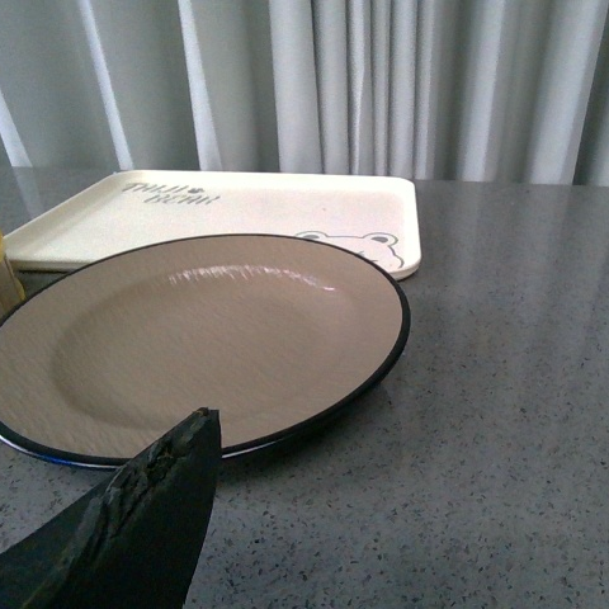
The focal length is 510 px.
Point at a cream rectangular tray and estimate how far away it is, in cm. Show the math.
Location: (133, 209)
Edges: (36, 219), (418, 227)
Size in pixels = √((418 - 36)² + (227 - 219)²) = 382 px
Actual size ≈ 39.3 cm
Depth = focal length · actual size / size in pixels = 510 · 39.3 / 382 = 52.5 cm
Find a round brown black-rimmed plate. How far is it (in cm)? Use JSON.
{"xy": [268, 330], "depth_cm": 32.3}
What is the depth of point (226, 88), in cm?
65.4
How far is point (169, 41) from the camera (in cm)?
64.9
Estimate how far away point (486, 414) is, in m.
0.293
